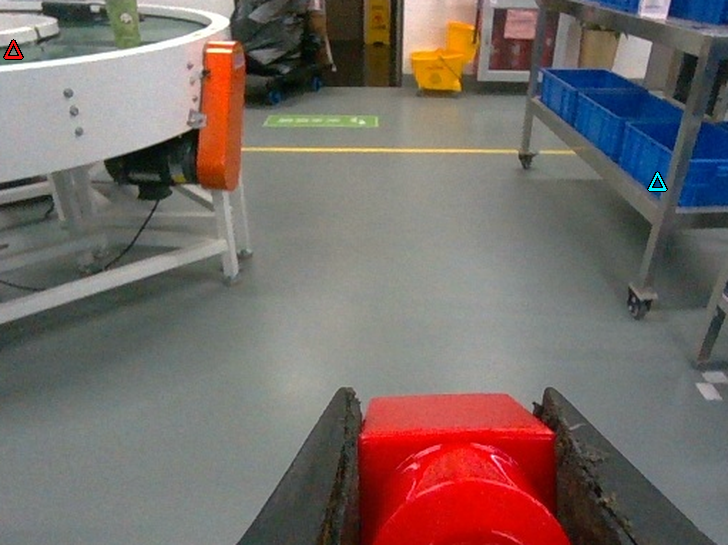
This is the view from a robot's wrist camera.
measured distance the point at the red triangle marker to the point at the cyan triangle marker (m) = 2.00
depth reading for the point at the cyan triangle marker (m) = 1.82
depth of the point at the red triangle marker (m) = 1.72
